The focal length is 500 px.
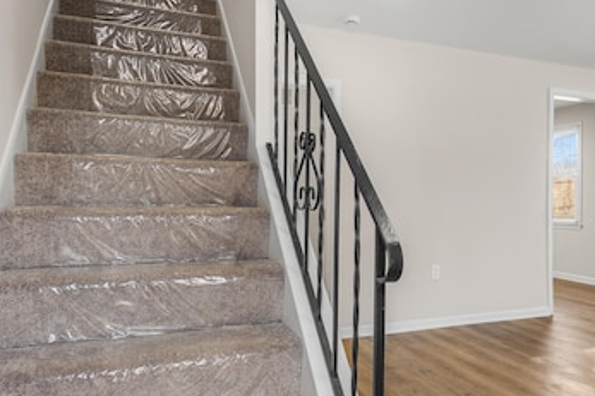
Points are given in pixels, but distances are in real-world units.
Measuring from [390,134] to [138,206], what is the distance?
2.33 metres

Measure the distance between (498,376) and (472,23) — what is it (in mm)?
2450

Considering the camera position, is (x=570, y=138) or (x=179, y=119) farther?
(x=570, y=138)

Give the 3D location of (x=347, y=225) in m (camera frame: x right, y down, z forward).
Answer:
(0.40, 0.21, 3.80)

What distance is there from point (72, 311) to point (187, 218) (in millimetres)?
498

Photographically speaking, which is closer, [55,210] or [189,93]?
[55,210]

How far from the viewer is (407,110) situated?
13.0ft

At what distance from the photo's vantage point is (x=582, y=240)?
5866 millimetres

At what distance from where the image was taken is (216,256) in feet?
6.49

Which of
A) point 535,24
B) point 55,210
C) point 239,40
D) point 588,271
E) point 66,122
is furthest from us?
point 588,271

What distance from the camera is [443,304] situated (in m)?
3.99

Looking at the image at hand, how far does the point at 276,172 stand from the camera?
214 centimetres

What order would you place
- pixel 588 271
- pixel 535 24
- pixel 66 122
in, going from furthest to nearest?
pixel 588 271
pixel 535 24
pixel 66 122

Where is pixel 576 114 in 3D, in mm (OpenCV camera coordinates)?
(3636, -1093, 6006)

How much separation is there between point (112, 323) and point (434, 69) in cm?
331

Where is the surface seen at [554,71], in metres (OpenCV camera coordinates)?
(2.42, -1.19, 4.37)

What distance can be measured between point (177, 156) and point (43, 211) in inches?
27.5

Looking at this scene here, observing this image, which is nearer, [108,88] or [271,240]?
[271,240]

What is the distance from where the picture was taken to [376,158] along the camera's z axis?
12.7 ft

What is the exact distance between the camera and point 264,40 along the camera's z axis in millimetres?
2299

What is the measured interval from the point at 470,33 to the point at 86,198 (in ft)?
9.87

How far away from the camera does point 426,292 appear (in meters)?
3.95

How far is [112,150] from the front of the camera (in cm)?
235
